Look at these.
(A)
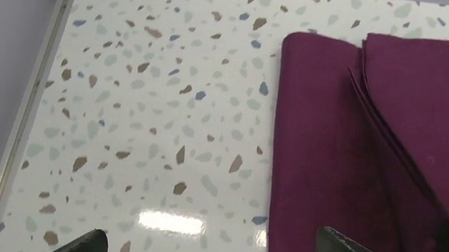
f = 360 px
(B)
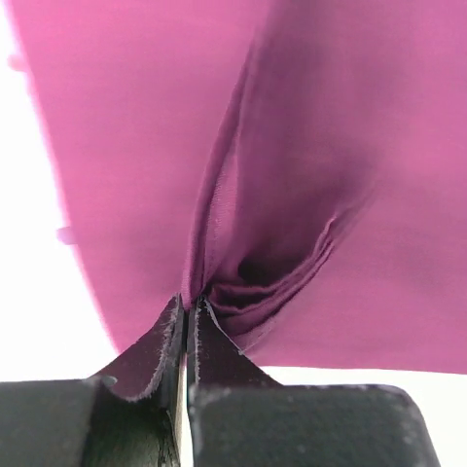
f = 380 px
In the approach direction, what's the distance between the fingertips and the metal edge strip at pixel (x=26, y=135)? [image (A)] Approx. 288 millimetres
